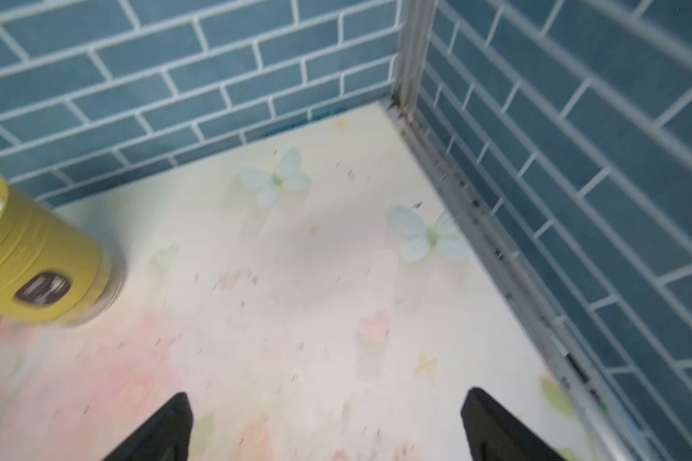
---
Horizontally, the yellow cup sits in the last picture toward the left.
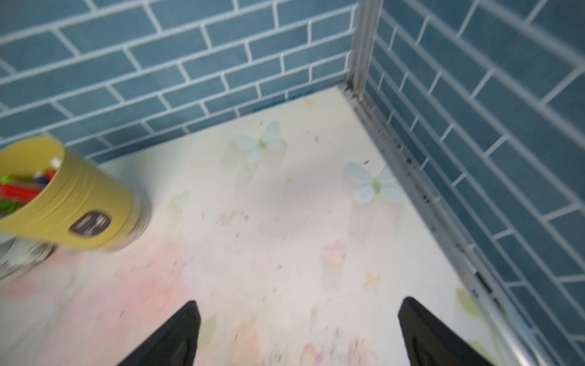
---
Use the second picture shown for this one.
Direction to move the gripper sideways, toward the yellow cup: left.
